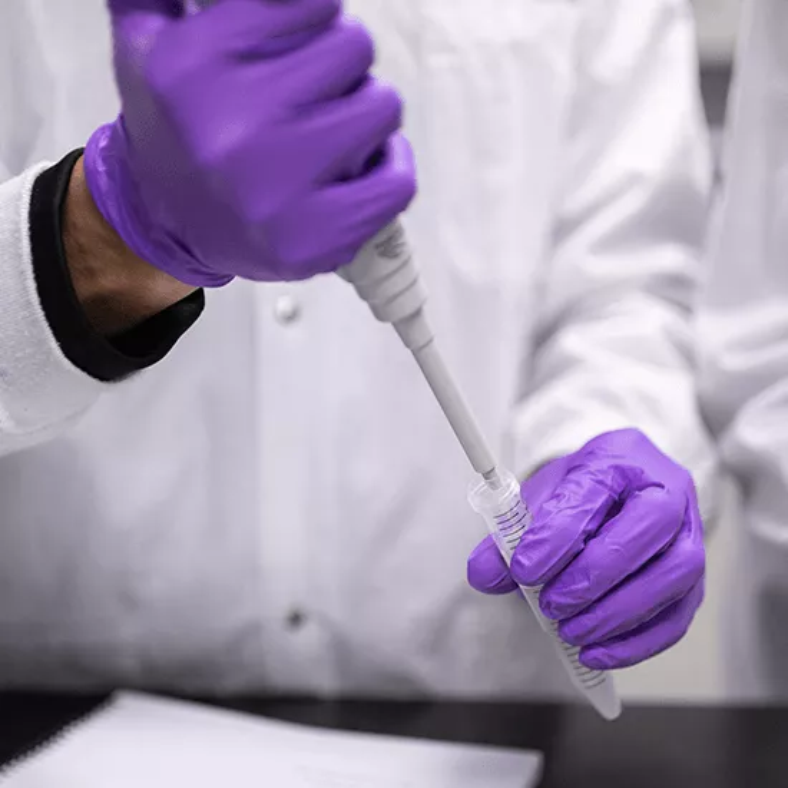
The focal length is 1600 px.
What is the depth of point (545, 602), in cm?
65.4
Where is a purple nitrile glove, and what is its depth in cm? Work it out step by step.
Position in the image: (609, 550)
Edge pixels: (609, 433), (609, 668)
Span in pixels = 668 - 433 = 235 px
Actual span ≈ 10.0 cm
Depth = focal length · actual span / span in pixels = 1600 · 10.0 / 235 = 68.1 cm
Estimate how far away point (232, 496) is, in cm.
85.1
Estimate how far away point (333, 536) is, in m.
0.857
